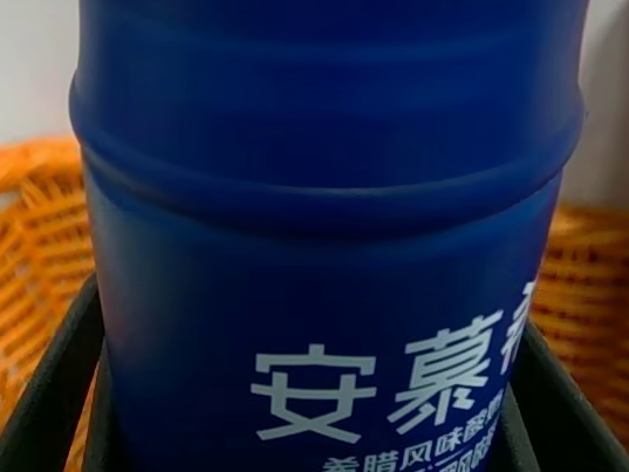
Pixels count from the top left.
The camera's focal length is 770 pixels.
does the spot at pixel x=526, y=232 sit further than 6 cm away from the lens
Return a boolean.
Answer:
True
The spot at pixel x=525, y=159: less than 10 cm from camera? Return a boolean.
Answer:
True
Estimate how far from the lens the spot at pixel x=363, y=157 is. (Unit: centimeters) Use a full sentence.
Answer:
The camera is separated from the spot at pixel x=363, y=157 by 6.2 cm.
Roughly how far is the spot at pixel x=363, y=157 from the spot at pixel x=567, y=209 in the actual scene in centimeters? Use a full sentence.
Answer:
The vector from the spot at pixel x=363, y=157 to the spot at pixel x=567, y=209 has a length of 13.1 cm.
